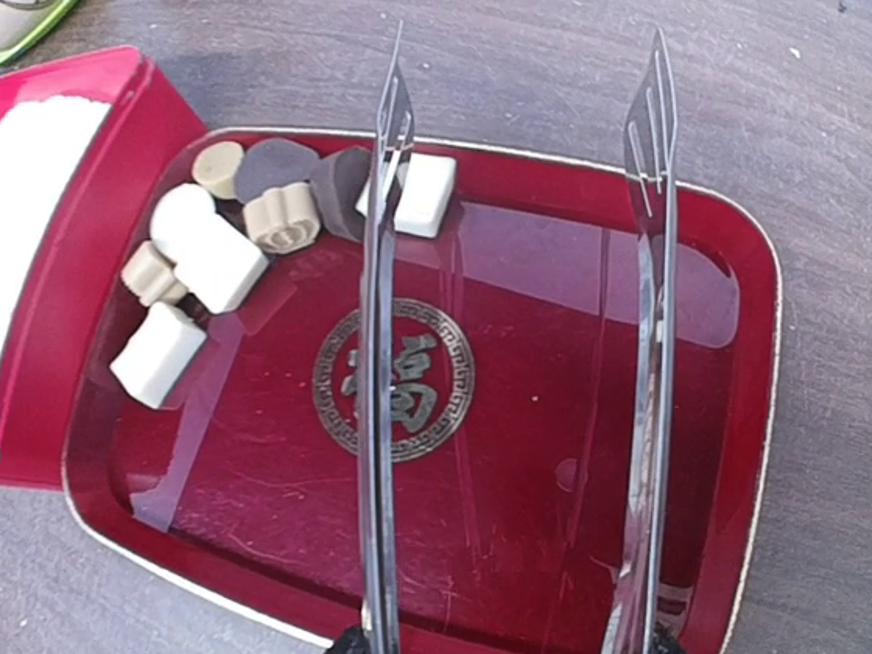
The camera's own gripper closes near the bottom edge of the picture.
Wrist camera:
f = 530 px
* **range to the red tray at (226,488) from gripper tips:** 12.2 centimetres
